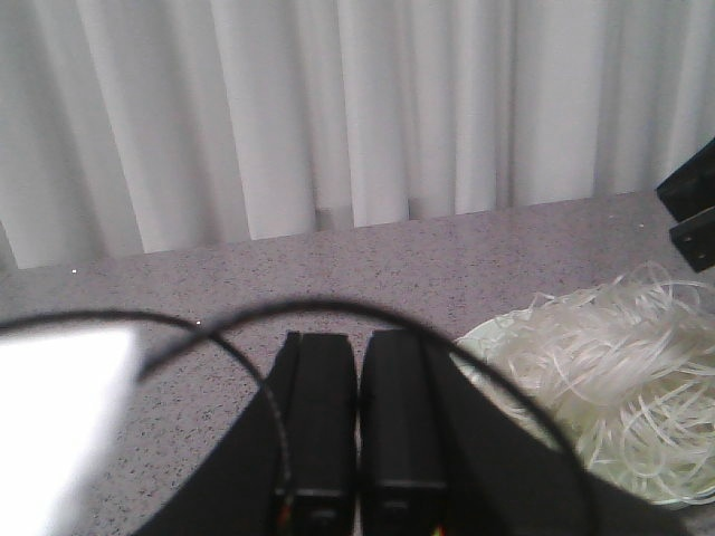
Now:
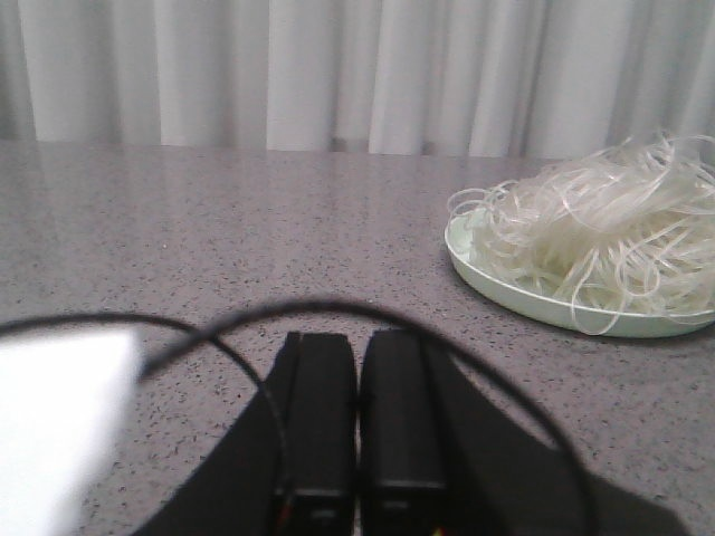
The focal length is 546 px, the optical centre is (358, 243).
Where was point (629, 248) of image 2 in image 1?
[633, 415]
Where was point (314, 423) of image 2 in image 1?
on the gripper
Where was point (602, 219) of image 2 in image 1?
[606, 390]
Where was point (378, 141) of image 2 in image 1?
[362, 214]
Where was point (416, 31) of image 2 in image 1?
[384, 103]
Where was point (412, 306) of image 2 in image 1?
hidden
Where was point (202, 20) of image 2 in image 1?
[165, 125]
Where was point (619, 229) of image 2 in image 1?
[624, 397]
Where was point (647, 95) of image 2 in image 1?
[630, 122]
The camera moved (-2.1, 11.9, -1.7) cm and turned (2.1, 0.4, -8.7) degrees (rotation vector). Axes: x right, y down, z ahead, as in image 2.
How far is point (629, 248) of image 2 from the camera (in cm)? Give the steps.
In image 1: (633, 415)
Lens distortion: small
With the camera's turn undone = (633, 415) rotated by (-2.1, -0.4, 8.7) degrees = (601, 477)
Disparity in y = 477 - 248 = 229 px
Pixels from centre = 477 - 243 = 234 px
Depth = (focal length × move down - pixels from centre × move ahead) / disparity = (546 × 11.9 - 234 × (-1.7)) / 229 = (6497.4 - (-397.8)) / 229 = 6895.2 / 229 = 30.1 cm
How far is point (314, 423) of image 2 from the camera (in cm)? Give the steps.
In image 1: it moves with the camera, so can't triangulate
Depth ≈ 8.3 cm
